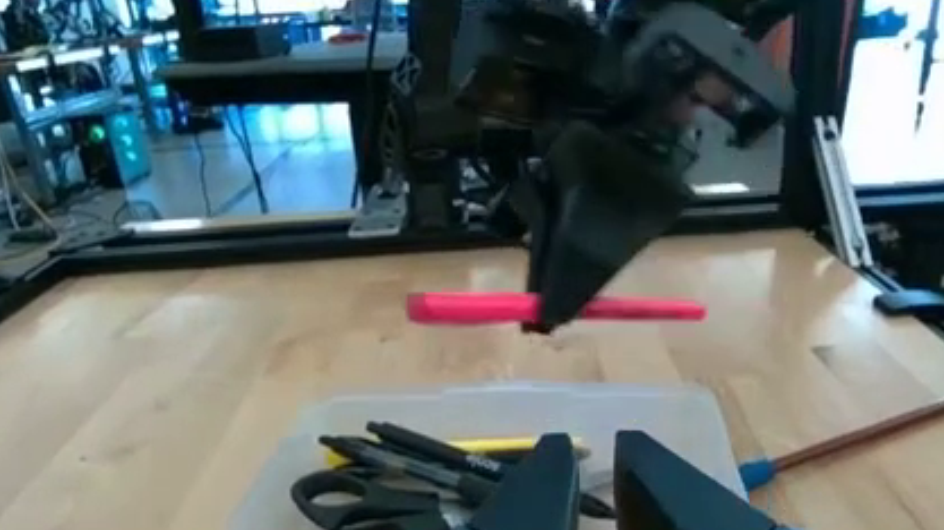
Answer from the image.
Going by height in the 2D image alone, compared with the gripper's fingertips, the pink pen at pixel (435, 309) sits higher.
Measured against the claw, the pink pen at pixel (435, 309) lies left.
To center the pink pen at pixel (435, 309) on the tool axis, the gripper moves 42 millimetres left and 32 millimetres down.
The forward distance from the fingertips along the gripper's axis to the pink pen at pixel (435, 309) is 164 millimetres.
